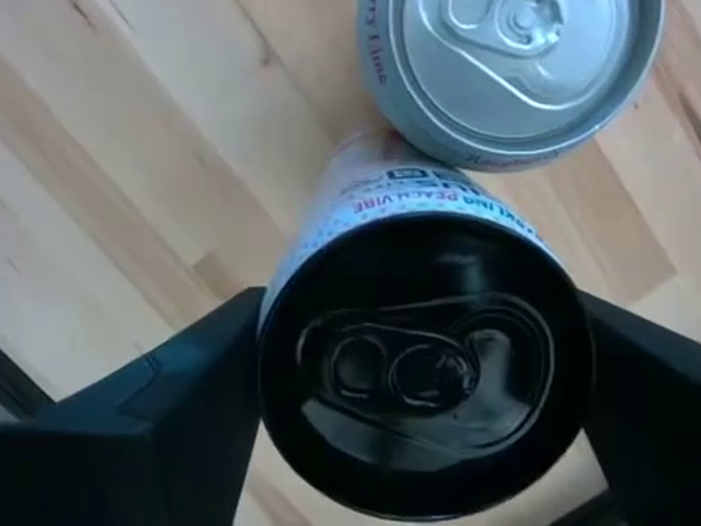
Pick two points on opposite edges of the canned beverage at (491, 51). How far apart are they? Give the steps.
Real size ≈ 5.9 cm
Edge pixels: (360, 51), (655, 51)
Size in the image = 655 − 360 = 295 px
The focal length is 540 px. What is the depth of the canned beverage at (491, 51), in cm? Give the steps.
Distance = focal length × real size / size in the image = 540 × 5.9 / 295 = 10.8 cm
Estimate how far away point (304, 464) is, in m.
0.089
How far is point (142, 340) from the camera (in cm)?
25.0
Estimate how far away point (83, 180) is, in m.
0.230
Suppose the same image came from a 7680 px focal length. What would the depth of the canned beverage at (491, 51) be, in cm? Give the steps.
Distance = focal length × real size / size in the image = 7680 × 5.9 / 295 = 153.6 cm
